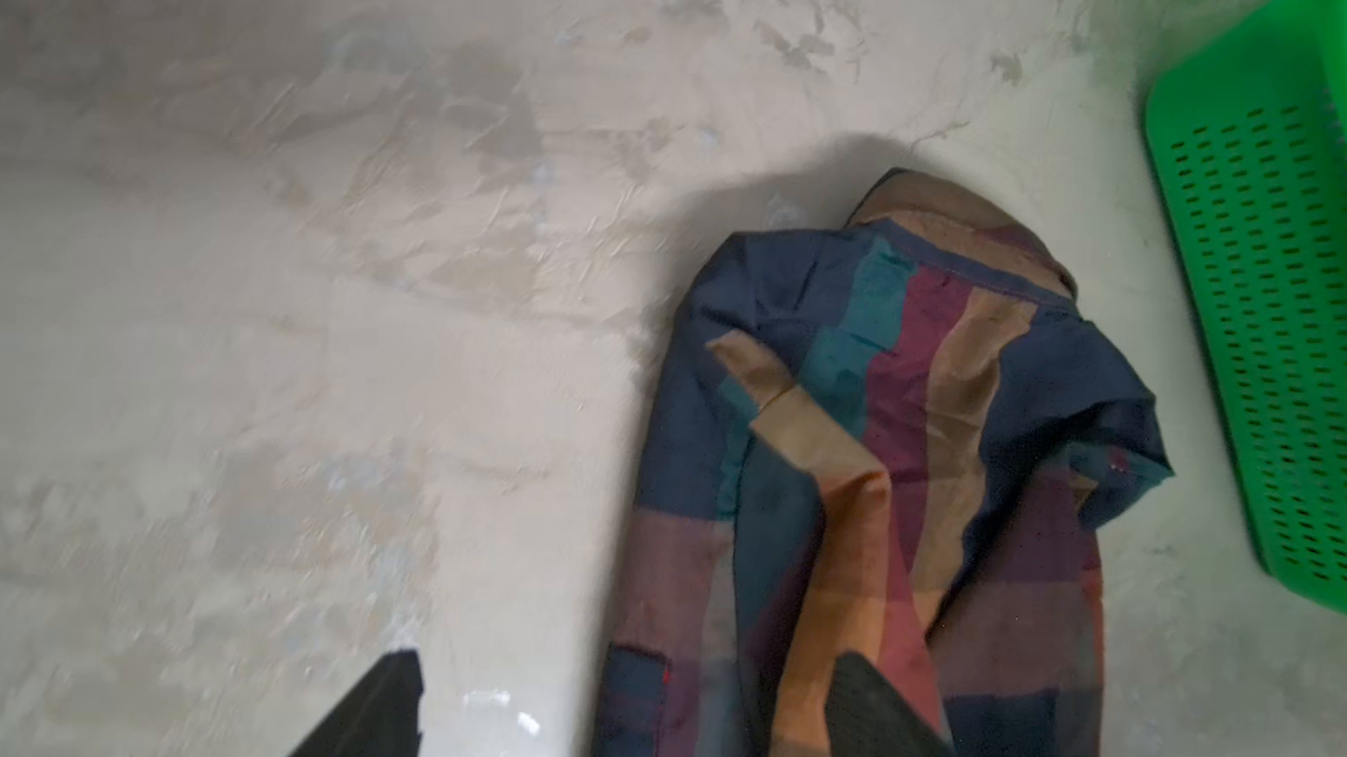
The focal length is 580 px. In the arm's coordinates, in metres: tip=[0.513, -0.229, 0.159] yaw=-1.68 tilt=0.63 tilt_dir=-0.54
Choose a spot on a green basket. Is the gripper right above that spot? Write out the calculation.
Green basket: at (1272, 145)
Going straight down, the gripper lands at: (511, 533)
Offset right in the image ≈ 0.351 m
Offset up in the image ≈ 0.161 m
Image right, in the arm's axes = (cos(yaw), sin(yaw)) = (cos(-1.68), sin(-1.68)) = (-0.109, -0.994)
Image up, in the arm's axes = (-sin(yaw), cos(yaw)) = (0.994, -0.109)
Move = offset right × image right + offset up × image up = 0.351 × (-0.109, -0.994) + 0.161 × (0.994, -0.109) = (0.122, -0.366) m
New position = tip + move = (0.513, -0.229) + (0.122, -0.366) = (0.635, -0.595) m
Length of the move = √(0.122² + (-0.366)²) = 0.386 m
Lined up (within 0.02 m)? 0.386 ≥ 0.02, so no
